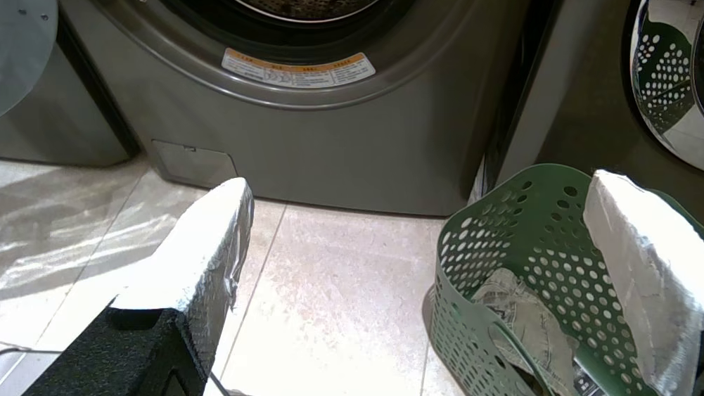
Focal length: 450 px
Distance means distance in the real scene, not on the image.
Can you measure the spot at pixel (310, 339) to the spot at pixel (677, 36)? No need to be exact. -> About 71cm
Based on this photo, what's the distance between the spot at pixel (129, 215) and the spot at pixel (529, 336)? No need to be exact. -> About 83cm
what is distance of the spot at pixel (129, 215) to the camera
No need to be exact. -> About 100cm
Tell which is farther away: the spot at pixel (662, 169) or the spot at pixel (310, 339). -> The spot at pixel (310, 339)
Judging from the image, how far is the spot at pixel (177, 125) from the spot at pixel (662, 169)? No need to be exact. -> About 82cm
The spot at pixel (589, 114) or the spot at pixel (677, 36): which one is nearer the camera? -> The spot at pixel (677, 36)
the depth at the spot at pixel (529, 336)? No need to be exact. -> About 74cm
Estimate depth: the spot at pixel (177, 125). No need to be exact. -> About 86cm
